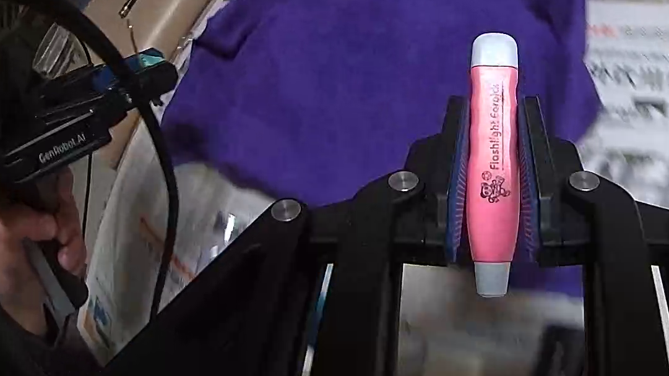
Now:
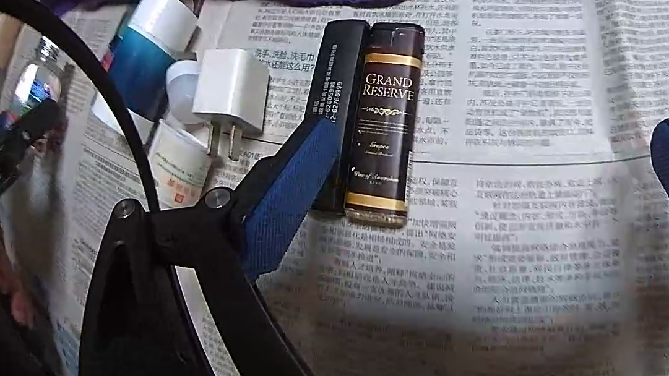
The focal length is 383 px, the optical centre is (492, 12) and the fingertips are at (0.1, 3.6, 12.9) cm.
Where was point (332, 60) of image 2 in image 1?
[560, 360]
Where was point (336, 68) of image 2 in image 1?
[564, 366]
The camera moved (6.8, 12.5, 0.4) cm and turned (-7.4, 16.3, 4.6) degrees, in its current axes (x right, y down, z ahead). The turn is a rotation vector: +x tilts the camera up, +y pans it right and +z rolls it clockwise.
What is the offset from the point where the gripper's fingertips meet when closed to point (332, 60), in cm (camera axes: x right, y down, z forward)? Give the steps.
Match in image 1: (560, 360)
Lens distortion: too large to triangulate
Depth by eye ~ 14.1 cm
Right of the camera ~ -6.3 cm
Down from the camera ~ 1.9 cm
From the fingertips = (right, down, depth) - fingertips = (-6.3, 1.9, 14.1) - (0.1, 3.6, 12.9) = (-6.4, -1.7, 1.2) cm
Between the fingers? no
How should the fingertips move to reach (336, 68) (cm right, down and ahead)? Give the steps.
Match in image 1: (564, 366)
Lens distortion: too large to triangulate
Depth by eye ~ 13.9 cm
Right of the camera ~ -6.1 cm
Down from the camera ~ 2.2 cm
From the fingertips = (right, down, depth) - fingertips = (-6.1, 2.2, 13.9) - (0.1, 3.6, 12.9) = (-6.2, -1.4, 1.0) cm
Between the fingers? no
